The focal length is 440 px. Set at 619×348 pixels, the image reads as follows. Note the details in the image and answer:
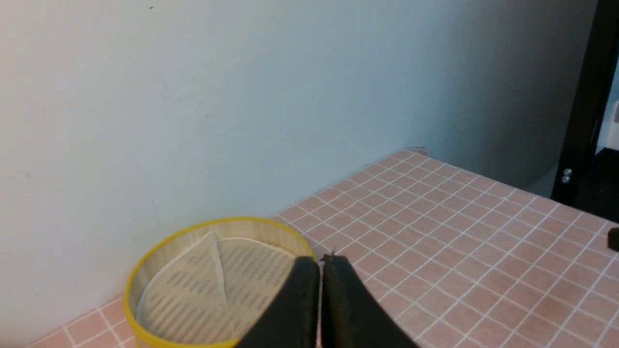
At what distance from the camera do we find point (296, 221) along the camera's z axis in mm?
821

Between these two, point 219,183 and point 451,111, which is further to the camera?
point 451,111

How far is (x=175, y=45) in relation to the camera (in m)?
0.59

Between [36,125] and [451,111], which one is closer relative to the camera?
[36,125]

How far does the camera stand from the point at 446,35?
3.169 feet

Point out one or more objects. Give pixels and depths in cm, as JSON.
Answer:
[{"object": "steamer basket", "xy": [145, 276], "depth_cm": 61.9}]

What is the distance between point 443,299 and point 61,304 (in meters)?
0.54

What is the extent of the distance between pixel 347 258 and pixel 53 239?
1.399 feet

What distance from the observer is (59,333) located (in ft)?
1.98

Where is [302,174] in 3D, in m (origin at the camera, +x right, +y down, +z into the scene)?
(-0.017, -0.010, 0.846)

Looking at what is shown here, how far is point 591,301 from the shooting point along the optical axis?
2.021ft

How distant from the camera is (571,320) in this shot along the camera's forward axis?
0.59 m

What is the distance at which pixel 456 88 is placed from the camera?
1.07 metres

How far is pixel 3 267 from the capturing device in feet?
1.77

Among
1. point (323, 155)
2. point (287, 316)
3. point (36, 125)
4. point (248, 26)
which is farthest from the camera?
point (323, 155)

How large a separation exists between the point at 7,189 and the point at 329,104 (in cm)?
51.8

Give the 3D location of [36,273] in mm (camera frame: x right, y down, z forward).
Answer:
(-359, 123, 574)

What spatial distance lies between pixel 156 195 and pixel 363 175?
0.47m
